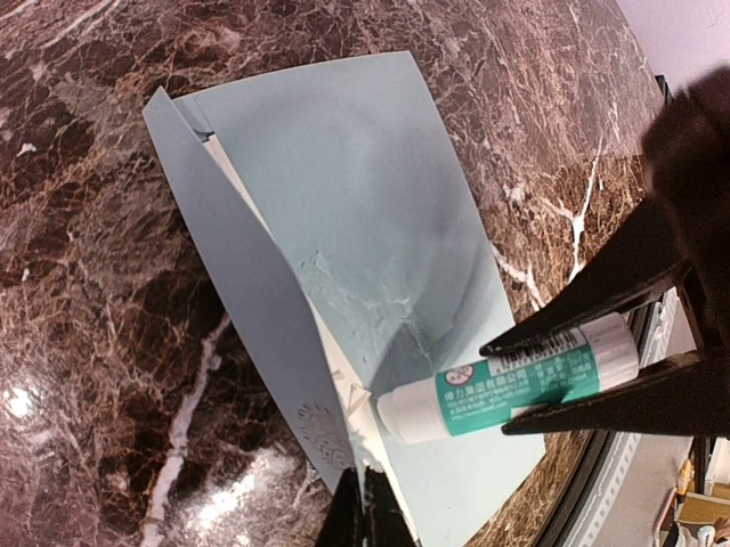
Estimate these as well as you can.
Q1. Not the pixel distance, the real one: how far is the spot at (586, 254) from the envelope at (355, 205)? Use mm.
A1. 172

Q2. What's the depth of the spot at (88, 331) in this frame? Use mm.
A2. 89

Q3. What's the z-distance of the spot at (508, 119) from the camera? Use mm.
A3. 182

